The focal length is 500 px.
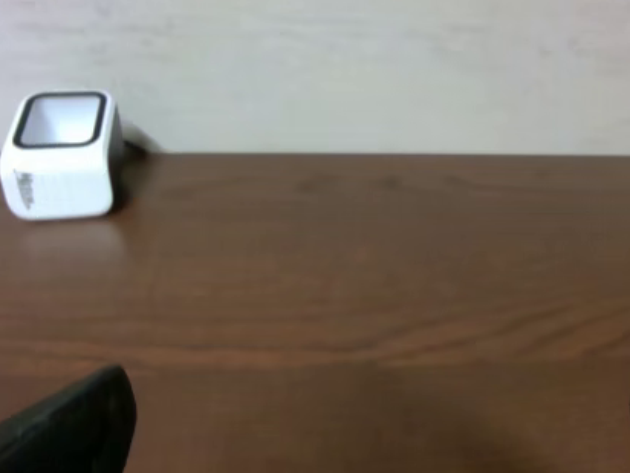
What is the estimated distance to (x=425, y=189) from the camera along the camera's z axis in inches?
20.73

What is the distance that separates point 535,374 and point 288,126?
40.0 cm

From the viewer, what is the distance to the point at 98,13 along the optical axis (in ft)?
1.758

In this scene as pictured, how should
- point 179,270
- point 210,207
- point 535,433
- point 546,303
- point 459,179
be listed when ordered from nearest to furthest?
point 535,433 < point 546,303 < point 179,270 < point 210,207 < point 459,179

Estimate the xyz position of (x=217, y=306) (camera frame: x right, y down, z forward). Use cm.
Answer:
(-6.9, 5.1, 37.5)

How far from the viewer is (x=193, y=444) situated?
0.914 ft

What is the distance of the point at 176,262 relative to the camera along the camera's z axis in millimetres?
423

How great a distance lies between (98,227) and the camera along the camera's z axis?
1.549 ft

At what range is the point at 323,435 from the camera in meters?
0.279

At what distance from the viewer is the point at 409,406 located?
0.293m

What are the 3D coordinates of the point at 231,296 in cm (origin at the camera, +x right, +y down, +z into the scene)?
(-6.1, 4.5, 38.5)

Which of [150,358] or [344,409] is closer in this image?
[344,409]

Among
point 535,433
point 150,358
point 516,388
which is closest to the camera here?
point 535,433

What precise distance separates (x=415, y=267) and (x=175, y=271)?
194 mm

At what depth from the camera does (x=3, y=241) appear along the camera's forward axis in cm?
45.5

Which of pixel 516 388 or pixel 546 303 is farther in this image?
pixel 546 303

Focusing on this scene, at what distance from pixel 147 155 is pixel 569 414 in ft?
1.684

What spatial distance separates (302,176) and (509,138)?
26.5 centimetres

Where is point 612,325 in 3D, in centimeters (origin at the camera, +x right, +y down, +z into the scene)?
(21.8, 6.6, 34.2)

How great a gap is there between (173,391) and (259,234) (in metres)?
0.176

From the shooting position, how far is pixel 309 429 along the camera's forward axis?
28.3 cm

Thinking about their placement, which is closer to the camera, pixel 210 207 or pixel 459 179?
pixel 210 207

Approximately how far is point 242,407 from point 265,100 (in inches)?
14.97
